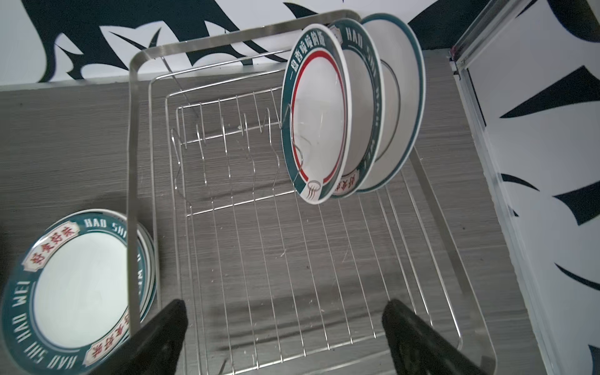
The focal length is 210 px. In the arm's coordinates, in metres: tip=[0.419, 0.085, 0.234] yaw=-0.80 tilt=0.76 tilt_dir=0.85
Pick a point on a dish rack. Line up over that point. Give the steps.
Dish rack: at (290, 272)
Spot straight below the gripper: (295, 274)
Error right in the picture ~ -0.006 m
Error up in the picture ~ 0.002 m
Picture right, in the arm's axes = (cos(yaw), sin(yaw)) = (cos(-0.80), sin(-0.80)) = (0.697, -0.717)
Picture up, in the arm's axes = (-sin(yaw), cos(yaw)) = (0.717, 0.697)
Move = error right * picture right + error up * picture up = -0.006 * (0.697, -0.717) + 0.002 * (0.717, 0.697) = (-0.003, 0.006) m
Goal = tip + move = (0.419, 0.085) + (-0.003, 0.006) = (0.416, 0.091) m
Distance to move = sqrt((-0.003)**2 + 0.006**2) = 0.007 m
Lined up to begin with (within 0.02 m)? 0.007 < 0.02, so yes
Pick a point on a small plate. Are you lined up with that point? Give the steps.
Small plate: at (315, 92)
Spot straight below the gripper: (295, 274)
Error right in the picture ~ 0.028 m
Error up in the picture ~ 0.193 m
Picture right, in the arm's axes = (cos(yaw), sin(yaw)) = (cos(-0.80), sin(-0.80)) = (0.697, -0.717)
Picture up, in the arm's axes = (-sin(yaw), cos(yaw)) = (0.717, 0.697)
Move = error right * picture right + error up * picture up = 0.028 * (0.697, -0.717) + 0.193 * (0.717, 0.697) = (0.158, 0.114) m
Goal = tip + move = (0.419, 0.085) + (0.158, 0.114) = (0.577, 0.199) m
Distance to move = sqrt(0.158**2 + 0.114**2) = 0.195 m
Lined up (within 0.02 m)? 0.195 >= 0.02, so no
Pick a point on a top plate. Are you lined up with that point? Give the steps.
Top plate: at (361, 55)
Spot straight below the gripper: (295, 274)
Error right in the picture ~ 0.067 m
Error up in the picture ~ 0.188 m
Picture right, in the arm's axes = (cos(yaw), sin(yaw)) = (cos(-0.80), sin(-0.80)) = (0.697, -0.717)
Picture up, in the arm's axes = (-sin(yaw), cos(yaw)) = (0.717, 0.697)
Move = error right * picture right + error up * picture up = 0.067 * (0.697, -0.717) + 0.188 * (0.717, 0.697) = (0.181, 0.083) m
Goal = tip + move = (0.419, 0.085) + (0.181, 0.083) = (0.600, 0.168) m
Distance to move = sqrt(0.181**2 + 0.083**2) = 0.199 m
Lined up (within 0.02 m)? 0.199 >= 0.02, so no
